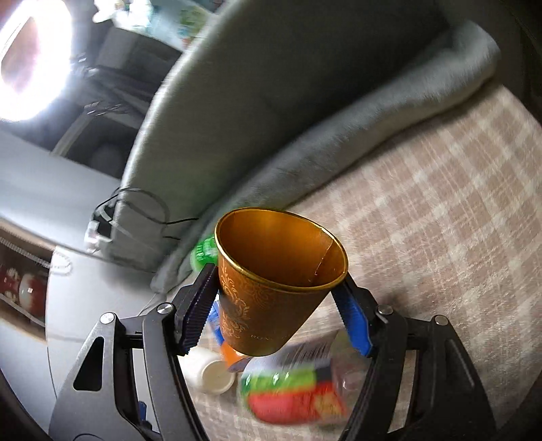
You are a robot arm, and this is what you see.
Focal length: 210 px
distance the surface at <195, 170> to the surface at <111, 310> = 21.0 inches
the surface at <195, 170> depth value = 10.0 inches
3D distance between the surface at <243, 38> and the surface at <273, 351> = 9.3 inches
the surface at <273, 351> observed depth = 4.5 inches
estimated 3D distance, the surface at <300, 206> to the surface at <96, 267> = 24.9 inches
